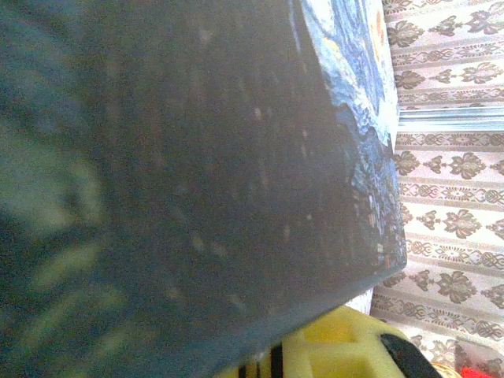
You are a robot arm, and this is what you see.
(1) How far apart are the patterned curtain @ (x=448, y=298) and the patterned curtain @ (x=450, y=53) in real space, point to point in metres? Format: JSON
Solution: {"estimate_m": 0.504}
